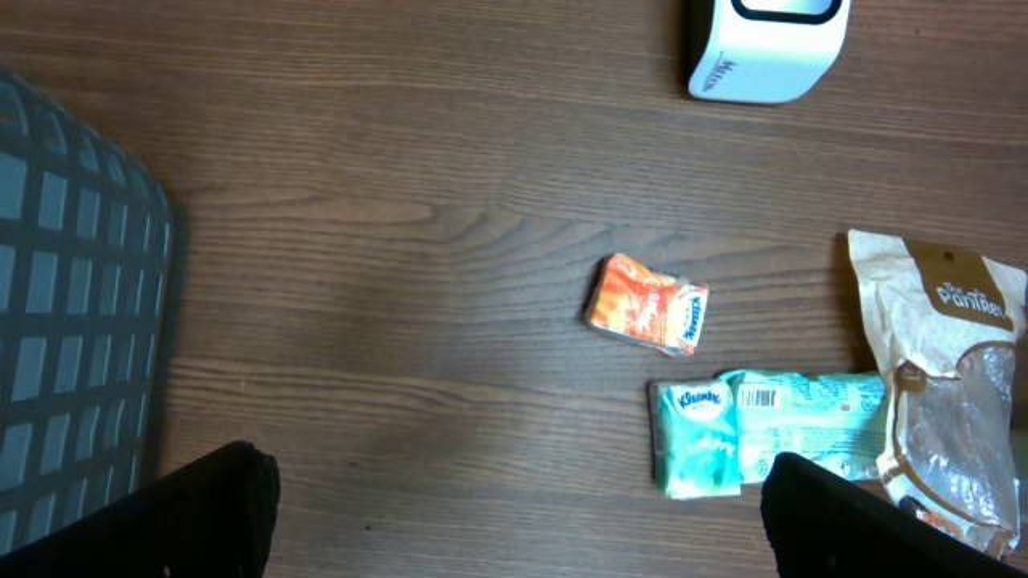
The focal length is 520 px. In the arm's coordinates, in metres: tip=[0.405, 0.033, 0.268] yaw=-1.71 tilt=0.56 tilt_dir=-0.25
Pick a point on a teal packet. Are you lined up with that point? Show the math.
Teal packet: pixel (691, 407)
Going straight down, the gripper lands at: (487, 377)
Error right in the image ~ 0.134 m
Error up in the image ~ -0.018 m
Image right, in the arm's axes = (cos(yaw), sin(yaw)) = (cos(-1.71), sin(-1.71)) = (-0.139, -0.990)
Image up, in the arm's axes = (-sin(yaw), cos(yaw)) = (0.990, -0.139)
Move = error right * image right + error up * image up = 0.134 * (-0.139, -0.990) + (-0.018) * (0.990, -0.139) = (-0.036, -0.130) m
Target = tip + move = (0.405, 0.033) + (-0.036, -0.130) = (0.369, -0.097) m
Distance to move = sqrt((-0.036)**2 + (-0.130)**2) = 0.135 m
Lined up (within 0.02 m)? 0.135 >= 0.02, so no
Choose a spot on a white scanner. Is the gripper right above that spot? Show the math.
White scanner: pixel (765, 55)
Going straight down, the gripper lands at: (487, 377)
Error right in the image ~ 0.178 m
Error up in the image ~ 0.214 m
Image right, in the arm's axes = (cos(yaw), sin(yaw)) = (cos(-1.71), sin(-1.71)) = (-0.139, -0.990)
Image up, in the arm's axes = (-sin(yaw), cos(yaw)) = (0.990, -0.139)
Move = error right * image right + error up * image up = 0.178 * (-0.139, -0.990) + 0.214 * (0.990, -0.139) = (0.187, -0.206) m
Target = tip + move = (0.405, 0.033) + (0.187, -0.206) = (0.592, -0.173) m
Distance to move = sqrt(0.187**2 + (-0.206)**2) = 0.278 m
Lined up (within 0.02 m)? 0.278 >= 0.02, so no
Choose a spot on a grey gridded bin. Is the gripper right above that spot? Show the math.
Grey gridded bin: pixel (84, 203)
Going straight down, the gripper lands at: (487, 377)
Error right in the image ~ -0.191 m
Error up in the image ~ 0.086 m
Image right, in the arm's axes = (cos(yaw), sin(yaw)) = (cos(-1.71), sin(-1.71)) = (-0.139, -0.990)
Image up, in the arm's axes = (-sin(yaw), cos(yaw)) = (0.990, -0.139)
Move = error right * image right + error up * image up = -0.191 * (-0.139, -0.990) + 0.086 * (0.990, -0.139) = (0.112, 0.177) m
Target = tip + move = (0.405, 0.033) + (0.112, 0.177) = (0.517, 0.210) m
Distance to move = sqrt(0.112**2 + 0.177**2) = 0.209 m
Lined up (within 0.02 m)? 0.209 >= 0.02, so no
